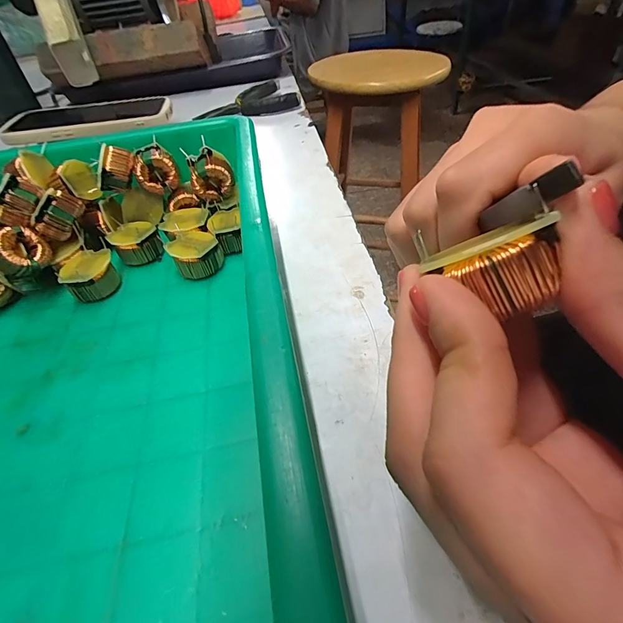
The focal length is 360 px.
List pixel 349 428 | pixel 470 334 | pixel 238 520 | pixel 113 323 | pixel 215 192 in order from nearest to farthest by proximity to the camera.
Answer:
pixel 470 334 → pixel 238 520 → pixel 349 428 → pixel 113 323 → pixel 215 192

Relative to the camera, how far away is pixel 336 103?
709 millimetres

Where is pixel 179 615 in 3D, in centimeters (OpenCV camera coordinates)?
(-4.0, 9.1, 10.8)

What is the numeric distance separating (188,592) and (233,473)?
1.44 inches

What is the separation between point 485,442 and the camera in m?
0.06

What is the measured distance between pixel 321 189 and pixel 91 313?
19.1 centimetres

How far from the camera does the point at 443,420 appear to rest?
67mm

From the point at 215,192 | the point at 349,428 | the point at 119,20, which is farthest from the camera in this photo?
the point at 119,20

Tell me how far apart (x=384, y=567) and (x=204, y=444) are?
0.257ft

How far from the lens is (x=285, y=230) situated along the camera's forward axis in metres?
0.26

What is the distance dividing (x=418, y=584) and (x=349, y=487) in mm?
34

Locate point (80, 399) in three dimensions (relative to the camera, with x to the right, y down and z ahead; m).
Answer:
(-0.106, 0.040, 0.166)

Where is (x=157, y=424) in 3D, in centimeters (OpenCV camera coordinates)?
(-6.5, 4.8, 15.4)

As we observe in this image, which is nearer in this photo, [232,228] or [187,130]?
[232,228]

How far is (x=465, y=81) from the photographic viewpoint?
2.32m

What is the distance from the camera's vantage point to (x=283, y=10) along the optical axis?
182.1 centimetres

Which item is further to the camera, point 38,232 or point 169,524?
point 38,232

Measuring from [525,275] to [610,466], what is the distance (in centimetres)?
4.9

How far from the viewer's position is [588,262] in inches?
2.88

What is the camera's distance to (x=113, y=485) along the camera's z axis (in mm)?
137

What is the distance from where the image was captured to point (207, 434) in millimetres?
149

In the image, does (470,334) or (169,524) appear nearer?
(470,334)

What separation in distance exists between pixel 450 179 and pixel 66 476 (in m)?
0.18
